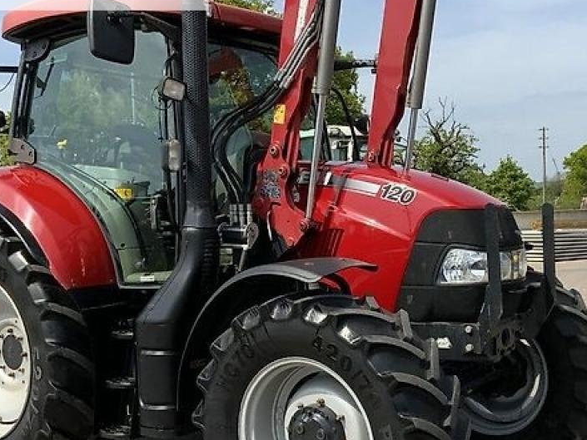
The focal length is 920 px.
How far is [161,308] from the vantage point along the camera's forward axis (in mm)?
4301

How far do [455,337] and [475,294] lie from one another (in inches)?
8.4

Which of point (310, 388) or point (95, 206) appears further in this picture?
point (95, 206)

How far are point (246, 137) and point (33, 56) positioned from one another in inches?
56.1

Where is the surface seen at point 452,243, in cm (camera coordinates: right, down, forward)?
(71, 10, 407)

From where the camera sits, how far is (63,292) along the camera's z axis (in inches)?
180

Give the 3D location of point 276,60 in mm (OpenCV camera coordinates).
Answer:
(-91, -888, 5169)

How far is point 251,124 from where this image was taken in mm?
4841

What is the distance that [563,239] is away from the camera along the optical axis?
34.4m

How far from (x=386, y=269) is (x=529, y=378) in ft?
4.57

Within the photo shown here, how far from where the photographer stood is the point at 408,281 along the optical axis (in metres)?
4.12

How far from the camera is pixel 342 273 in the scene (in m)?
4.23

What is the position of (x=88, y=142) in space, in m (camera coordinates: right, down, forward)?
(-1.13, -0.42, 5.14)

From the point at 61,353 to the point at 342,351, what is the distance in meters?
1.61

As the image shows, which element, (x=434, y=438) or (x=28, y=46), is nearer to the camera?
(x=434, y=438)

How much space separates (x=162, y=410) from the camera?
4.25 m

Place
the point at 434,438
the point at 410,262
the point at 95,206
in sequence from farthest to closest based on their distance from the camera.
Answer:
the point at 95,206, the point at 410,262, the point at 434,438

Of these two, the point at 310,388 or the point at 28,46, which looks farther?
the point at 28,46

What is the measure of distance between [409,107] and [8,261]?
2.15m

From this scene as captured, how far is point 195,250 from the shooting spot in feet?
14.4

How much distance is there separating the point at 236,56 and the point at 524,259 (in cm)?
188

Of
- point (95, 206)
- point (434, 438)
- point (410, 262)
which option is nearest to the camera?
point (434, 438)

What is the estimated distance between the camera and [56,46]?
17.3ft
